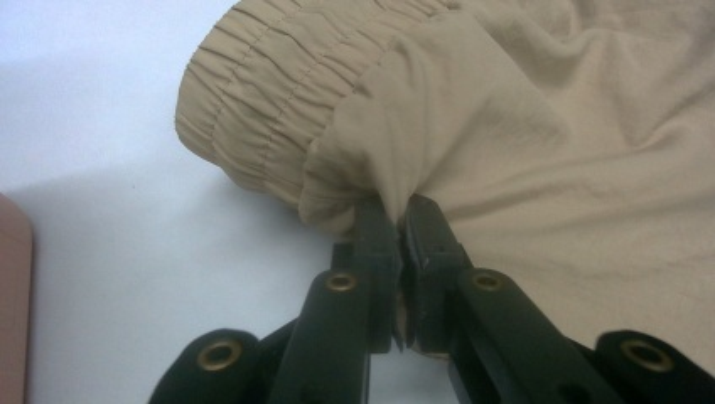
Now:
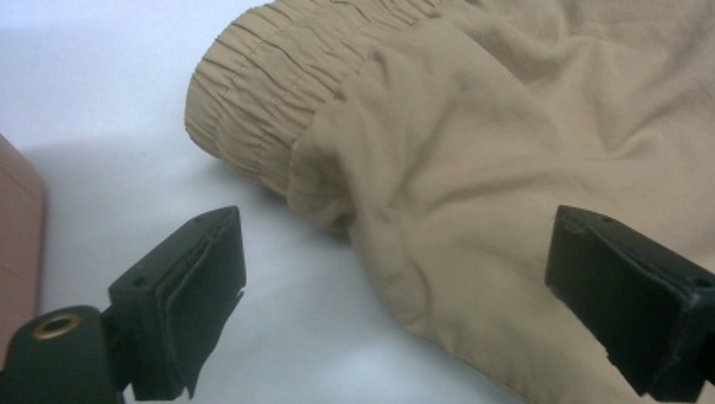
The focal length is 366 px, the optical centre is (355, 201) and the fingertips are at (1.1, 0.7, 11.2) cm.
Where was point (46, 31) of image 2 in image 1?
[32, 64]
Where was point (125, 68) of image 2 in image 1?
[111, 96]
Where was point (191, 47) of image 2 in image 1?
[175, 69]
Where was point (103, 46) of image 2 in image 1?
[88, 75]
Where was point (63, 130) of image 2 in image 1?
[49, 167]
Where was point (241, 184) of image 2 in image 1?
[249, 205]
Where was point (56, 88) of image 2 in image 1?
[42, 124]
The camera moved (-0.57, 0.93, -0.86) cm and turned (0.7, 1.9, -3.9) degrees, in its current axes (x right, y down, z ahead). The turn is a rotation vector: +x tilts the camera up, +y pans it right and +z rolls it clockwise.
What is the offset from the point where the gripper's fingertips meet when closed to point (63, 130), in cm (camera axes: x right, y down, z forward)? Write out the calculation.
Same point in image 1: (49, 167)
Lens distortion: small
Corrected for the turn = (49, 167) rotated by (-0.7, -1.9, 3.9) degrees = (31, 149)
Shift in x = 31 − 63 = -32 px
Pixels from centre = 31 − 355 = -324 px
Depth = (focal length × move right − pixels from centre × move ahead) / shift = (366 × (-0.57) − (-324) × (-0.86)) / (-32) = (-208.62 − 278.64) / (-32) = -487.26 / (-32) = 15.2 cm
Right of the camera ≈ -12.3 cm
Down from the camera ≈ -3.0 cm
From the fingertips = (right, down, depth) − fingertips = (-12.3, -3.0, 15.2) − (1.1, 0.7, 11.2) = (-13.4, -3.7, 4.0) cm
Between the fingers? no
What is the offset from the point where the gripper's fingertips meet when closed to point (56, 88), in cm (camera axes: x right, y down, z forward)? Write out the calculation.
Same point in image 1: (42, 124)
Lens distortion: small
Corrected for the turn = (42, 124) rotated by (-0.7, -1.9, 3.9) degrees = (27, 104)
Shift in x = 27 − 56 = -29 px
Pixels from centre = 27 − 355 = -328 px
Depth = (focal length × move right − pixels from centre × move ahead) / shift = (366 × (-0.57) − (-328) × (-0.86)) / (-29) = (-208.62 − 282.08) / (-29) = -490.7 / (-29) = 16.9 cm
Right of the camera ≈ -14.0 cm
Down from the camera ≈ -5.3 cm
From the fingertips = (right, down, depth) − fingertips = (-14.0, -5.3, 16.9) − (1.1, 0.7, 11.2) = (-15.1, -6.0, 5.7) cm
Between the fingers? no
